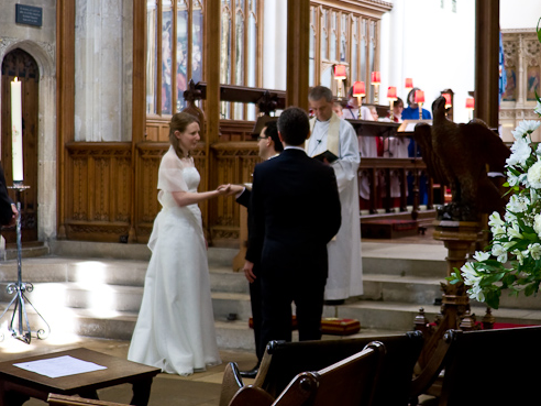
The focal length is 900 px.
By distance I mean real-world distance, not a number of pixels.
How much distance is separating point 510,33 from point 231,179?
972cm

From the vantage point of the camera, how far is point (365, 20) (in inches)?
620

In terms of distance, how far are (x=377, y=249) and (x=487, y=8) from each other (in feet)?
7.30

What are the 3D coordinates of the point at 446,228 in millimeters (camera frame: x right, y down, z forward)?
(872, 125, 4424)

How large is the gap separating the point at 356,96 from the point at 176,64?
8.56 feet

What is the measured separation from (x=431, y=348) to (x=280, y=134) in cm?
133

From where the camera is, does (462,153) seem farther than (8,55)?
No

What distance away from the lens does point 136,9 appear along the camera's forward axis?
354 inches

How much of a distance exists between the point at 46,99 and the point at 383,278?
4049mm

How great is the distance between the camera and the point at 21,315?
21.9ft

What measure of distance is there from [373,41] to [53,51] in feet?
27.0

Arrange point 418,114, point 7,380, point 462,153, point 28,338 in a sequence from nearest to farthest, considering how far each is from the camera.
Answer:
1. point 7,380
2. point 462,153
3. point 28,338
4. point 418,114

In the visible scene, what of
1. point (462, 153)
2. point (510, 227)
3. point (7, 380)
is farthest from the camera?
point (462, 153)

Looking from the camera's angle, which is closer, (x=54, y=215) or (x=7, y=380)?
(x=7, y=380)

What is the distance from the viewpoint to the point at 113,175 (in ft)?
28.6

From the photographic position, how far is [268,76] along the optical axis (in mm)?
13532

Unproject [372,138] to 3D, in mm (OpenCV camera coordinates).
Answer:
(1191, -761, 10543)

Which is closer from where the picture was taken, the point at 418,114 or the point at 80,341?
the point at 80,341

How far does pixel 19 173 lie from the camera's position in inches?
240

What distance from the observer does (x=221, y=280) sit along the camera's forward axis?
23.6 feet

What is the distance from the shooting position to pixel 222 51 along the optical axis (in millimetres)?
12851

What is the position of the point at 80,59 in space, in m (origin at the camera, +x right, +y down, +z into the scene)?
(-1.86, -1.41, 9.07)

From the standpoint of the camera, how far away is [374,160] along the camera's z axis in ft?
30.9
